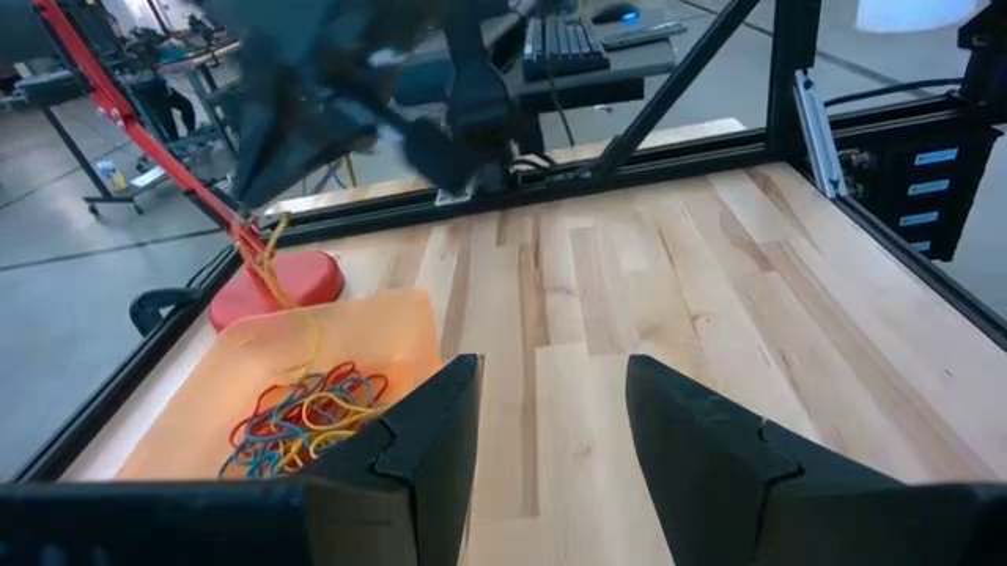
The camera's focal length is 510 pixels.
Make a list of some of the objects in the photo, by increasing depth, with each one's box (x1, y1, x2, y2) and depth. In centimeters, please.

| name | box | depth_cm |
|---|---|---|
| orange plastic bin | [118, 289, 442, 480] | 44.3 |
| red stand | [33, 0, 345, 332] | 55.9 |
| black drawer box | [848, 127, 1001, 261] | 63.2 |
| black keyboard | [522, 16, 610, 82] | 94.6 |

